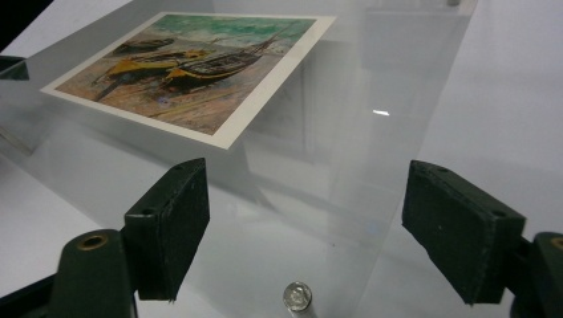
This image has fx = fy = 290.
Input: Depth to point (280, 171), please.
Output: 6.9 inches
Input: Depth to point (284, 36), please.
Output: 7.4 inches
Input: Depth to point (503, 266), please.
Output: 2.6 inches
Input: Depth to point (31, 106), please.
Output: 12.4 inches
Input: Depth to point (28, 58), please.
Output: 14.9 inches
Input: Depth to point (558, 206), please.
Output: 4.8 inches
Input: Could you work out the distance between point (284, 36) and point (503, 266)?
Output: 6.6 inches
